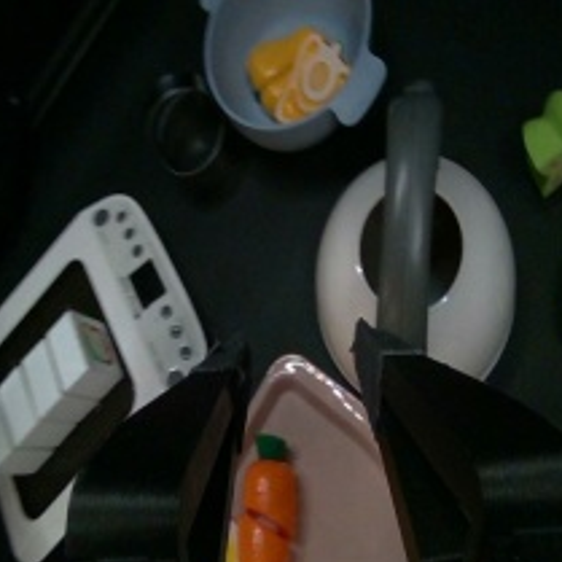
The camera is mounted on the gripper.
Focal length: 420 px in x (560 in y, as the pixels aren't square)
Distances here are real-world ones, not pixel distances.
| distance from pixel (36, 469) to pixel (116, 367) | 8.2 cm |
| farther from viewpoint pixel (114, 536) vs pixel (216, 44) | pixel (216, 44) |
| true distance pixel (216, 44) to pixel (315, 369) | 18.5 cm |
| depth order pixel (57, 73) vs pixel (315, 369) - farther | pixel (57, 73) |
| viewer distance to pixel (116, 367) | 29.1 cm |
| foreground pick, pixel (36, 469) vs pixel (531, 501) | pixel (531, 501) |
